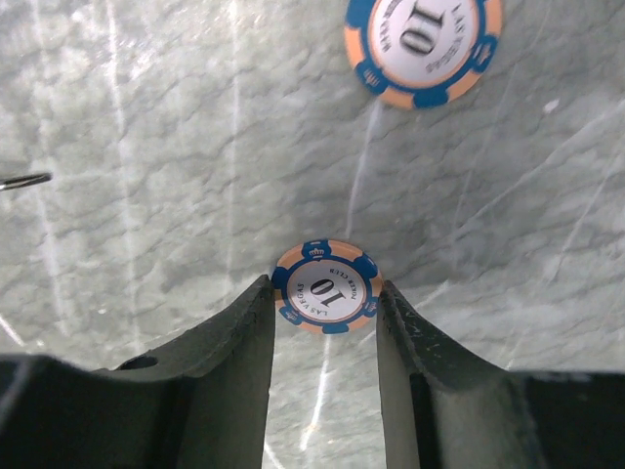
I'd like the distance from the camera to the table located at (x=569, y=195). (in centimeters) approx. 12.8 centimeters
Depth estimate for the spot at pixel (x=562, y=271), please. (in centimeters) approx. 14.2 centimeters
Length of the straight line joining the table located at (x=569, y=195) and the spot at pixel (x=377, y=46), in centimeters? approx. 7.7 centimeters
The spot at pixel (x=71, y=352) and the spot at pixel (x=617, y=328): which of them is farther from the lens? the spot at pixel (x=71, y=352)
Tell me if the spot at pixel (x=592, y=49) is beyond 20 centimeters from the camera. no
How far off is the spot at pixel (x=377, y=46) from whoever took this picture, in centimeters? approx. 11.0 centimeters
